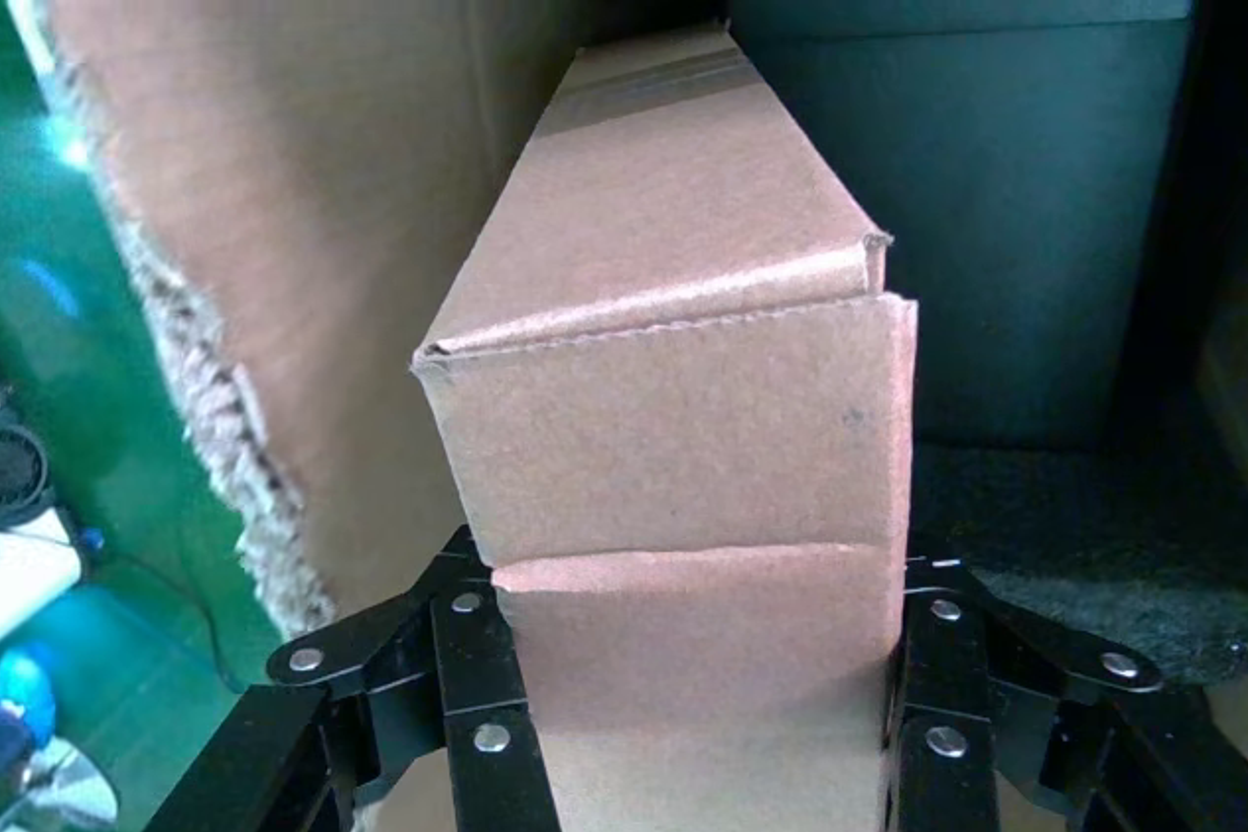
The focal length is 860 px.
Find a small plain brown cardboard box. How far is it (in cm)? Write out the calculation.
Pixel: (665, 355)
Edges: (448, 454), (909, 454)
Span in pixels = 909 - 448 = 461 px
True span ≈ 6.1 cm
Depth = focal length * true span / span in pixels = 860 * 6.1 / 461 = 11.4 cm
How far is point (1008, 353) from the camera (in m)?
0.361
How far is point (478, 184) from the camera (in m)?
0.295
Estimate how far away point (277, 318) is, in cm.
21.1
